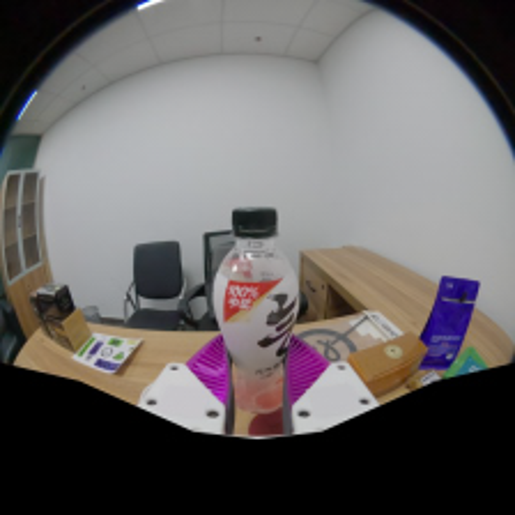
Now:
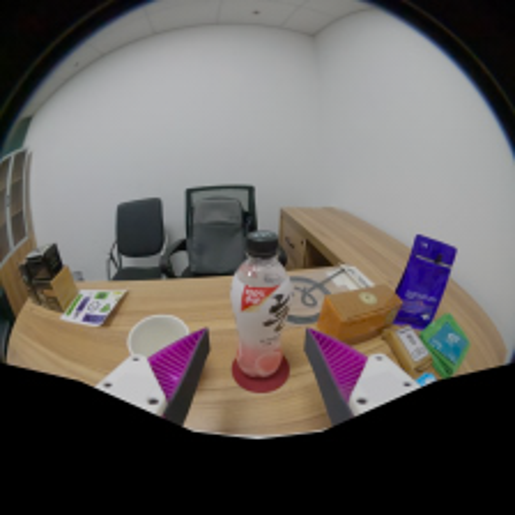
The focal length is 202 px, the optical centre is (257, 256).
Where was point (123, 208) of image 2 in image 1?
[140, 248]
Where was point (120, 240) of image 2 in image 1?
[138, 280]
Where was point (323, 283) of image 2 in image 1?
[346, 334]
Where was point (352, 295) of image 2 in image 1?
[377, 350]
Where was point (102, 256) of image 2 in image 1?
[119, 294]
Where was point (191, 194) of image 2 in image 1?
[210, 238]
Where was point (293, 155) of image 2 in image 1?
[309, 194]
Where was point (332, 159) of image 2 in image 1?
[348, 196]
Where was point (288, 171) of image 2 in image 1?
[306, 211]
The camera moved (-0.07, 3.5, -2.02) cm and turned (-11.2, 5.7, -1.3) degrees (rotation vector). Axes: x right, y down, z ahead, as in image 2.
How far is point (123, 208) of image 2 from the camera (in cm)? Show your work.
Same point in image 1: (140, 248)
Lens distortion: too large to triangulate
Estimated depth ≈ 113.4 cm
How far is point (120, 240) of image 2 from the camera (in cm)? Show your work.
Same point in image 1: (138, 280)
Lens distortion: too large to triangulate
Estimated depth ≈ 116.2 cm
